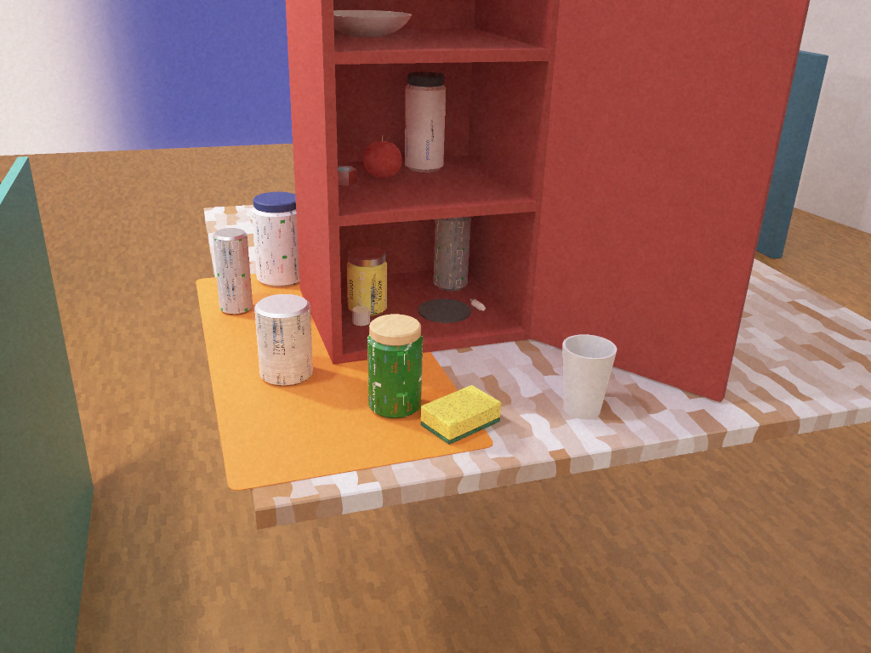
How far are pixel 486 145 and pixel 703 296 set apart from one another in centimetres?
45.2

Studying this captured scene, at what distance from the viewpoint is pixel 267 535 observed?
1889 mm

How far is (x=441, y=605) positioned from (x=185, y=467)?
2.733 ft

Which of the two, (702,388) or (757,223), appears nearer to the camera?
(757,223)

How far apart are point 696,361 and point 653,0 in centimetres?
46.8

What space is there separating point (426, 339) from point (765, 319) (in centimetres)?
59.0

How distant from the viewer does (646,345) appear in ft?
3.663

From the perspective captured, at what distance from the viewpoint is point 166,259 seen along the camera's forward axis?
3.485 meters

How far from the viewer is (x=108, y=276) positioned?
3.293 m

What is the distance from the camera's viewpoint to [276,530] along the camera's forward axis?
6.255ft

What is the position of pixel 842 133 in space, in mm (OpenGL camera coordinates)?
(2125, 1011, -4132)

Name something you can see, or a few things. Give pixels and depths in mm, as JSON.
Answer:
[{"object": "jar", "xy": [395, 366], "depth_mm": 981}, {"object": "cup", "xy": [586, 374], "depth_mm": 999}]

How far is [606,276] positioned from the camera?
1.119 meters

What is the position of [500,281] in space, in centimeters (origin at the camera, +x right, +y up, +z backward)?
(10.7, 7.4, -130.6)

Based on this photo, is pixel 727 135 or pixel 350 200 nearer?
pixel 727 135

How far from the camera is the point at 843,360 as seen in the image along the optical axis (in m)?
1.209

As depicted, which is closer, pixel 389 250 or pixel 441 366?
pixel 441 366

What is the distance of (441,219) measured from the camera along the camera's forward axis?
51.73 inches
